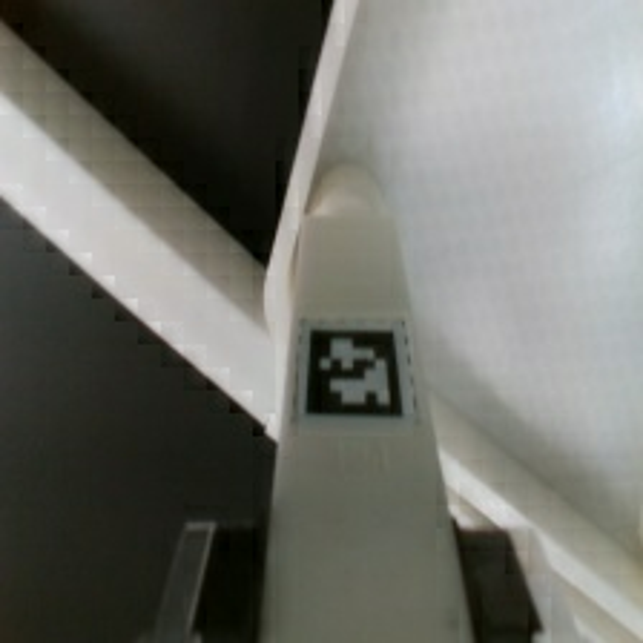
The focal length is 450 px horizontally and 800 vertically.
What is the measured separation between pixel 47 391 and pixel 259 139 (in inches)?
4.68

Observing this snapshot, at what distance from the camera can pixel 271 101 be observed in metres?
0.17

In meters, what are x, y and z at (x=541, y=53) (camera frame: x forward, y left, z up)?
(0.160, -0.076, 0.052)

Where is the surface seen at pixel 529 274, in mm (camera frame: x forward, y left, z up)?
(179, -80, 9)

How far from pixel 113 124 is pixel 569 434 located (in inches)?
7.87

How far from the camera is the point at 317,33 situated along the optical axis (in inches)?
6.45

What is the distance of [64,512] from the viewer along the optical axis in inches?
8.62

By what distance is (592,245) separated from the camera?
0.17 meters

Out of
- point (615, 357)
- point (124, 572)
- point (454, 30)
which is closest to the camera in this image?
point (454, 30)

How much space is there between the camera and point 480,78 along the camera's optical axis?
6.42 inches

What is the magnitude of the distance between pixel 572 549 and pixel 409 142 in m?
0.12

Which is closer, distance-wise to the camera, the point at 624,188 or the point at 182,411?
the point at 624,188

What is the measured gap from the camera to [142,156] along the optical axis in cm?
17.6

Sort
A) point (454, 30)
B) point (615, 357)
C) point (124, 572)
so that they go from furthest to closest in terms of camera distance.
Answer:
point (124, 572)
point (615, 357)
point (454, 30)

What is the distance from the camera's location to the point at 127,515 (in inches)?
8.58

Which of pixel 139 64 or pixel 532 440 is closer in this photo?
pixel 139 64

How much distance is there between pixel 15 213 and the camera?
186mm

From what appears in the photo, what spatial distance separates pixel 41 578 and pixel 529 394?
239mm

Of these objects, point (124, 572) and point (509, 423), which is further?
point (124, 572)

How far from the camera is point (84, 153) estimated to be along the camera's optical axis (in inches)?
6.07

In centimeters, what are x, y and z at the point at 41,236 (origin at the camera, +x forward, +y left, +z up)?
(18.8, 11.7, 1.8)

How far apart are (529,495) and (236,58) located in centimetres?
15.4

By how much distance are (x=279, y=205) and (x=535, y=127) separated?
9.7cm
